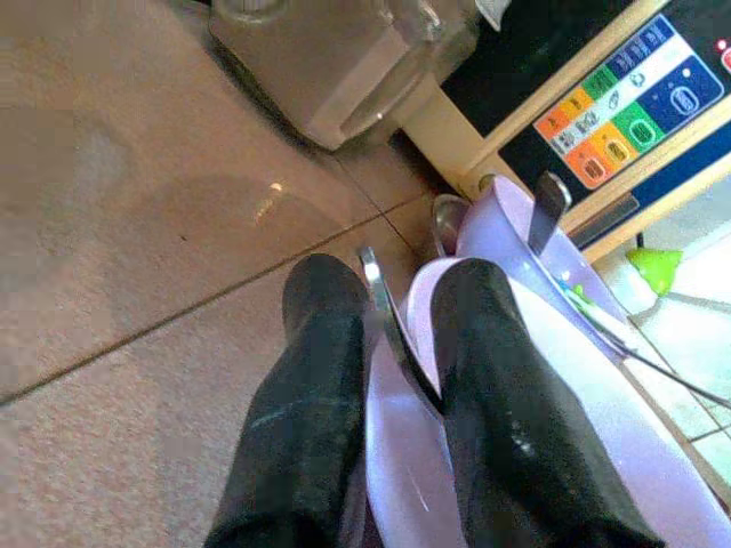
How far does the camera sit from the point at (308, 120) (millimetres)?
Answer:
256 millimetres.
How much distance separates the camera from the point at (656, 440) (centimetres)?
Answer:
19.7 centimetres.
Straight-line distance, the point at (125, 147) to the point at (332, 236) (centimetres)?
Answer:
10.8 centimetres.
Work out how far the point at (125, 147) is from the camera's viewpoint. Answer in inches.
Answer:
7.2 inches.
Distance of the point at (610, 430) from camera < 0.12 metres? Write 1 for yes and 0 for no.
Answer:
0
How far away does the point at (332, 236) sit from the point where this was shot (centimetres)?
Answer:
25.1 centimetres.
